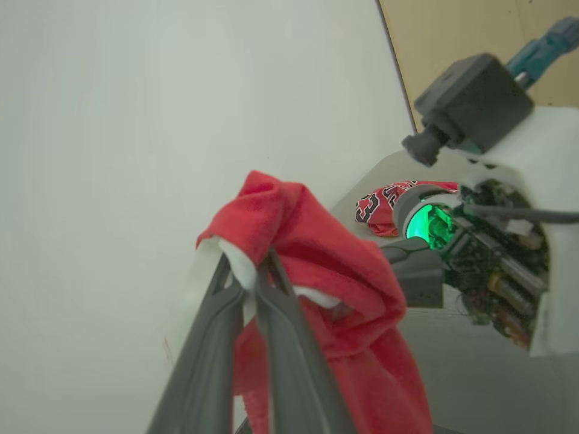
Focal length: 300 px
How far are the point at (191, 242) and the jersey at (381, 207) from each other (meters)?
0.399 m
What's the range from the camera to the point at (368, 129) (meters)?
1.279 m
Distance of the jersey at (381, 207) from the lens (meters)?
0.607 m
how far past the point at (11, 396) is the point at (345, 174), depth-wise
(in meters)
0.733 m
